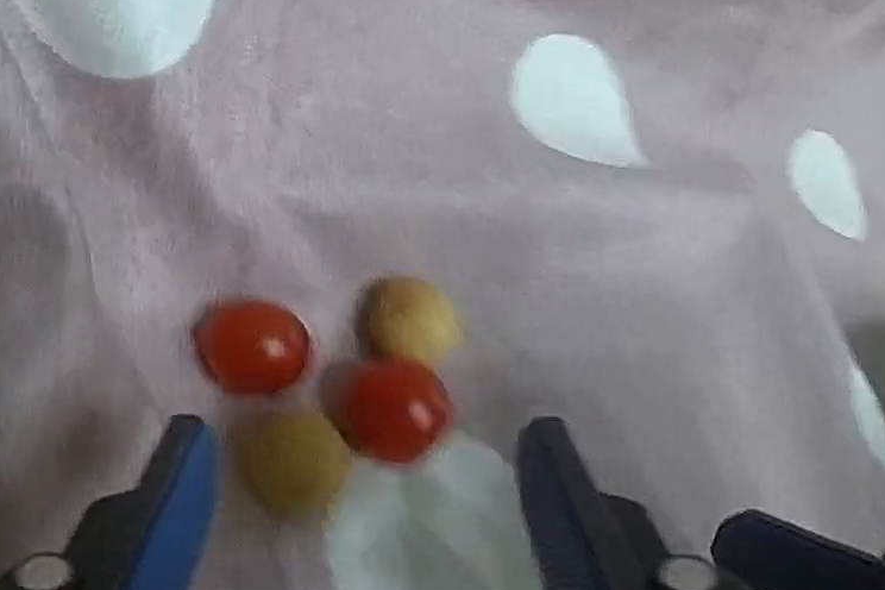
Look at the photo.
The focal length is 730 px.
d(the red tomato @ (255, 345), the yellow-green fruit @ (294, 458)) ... 31 mm
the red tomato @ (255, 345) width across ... 31 mm
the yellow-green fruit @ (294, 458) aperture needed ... 27 mm
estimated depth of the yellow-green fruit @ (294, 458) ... 175 mm
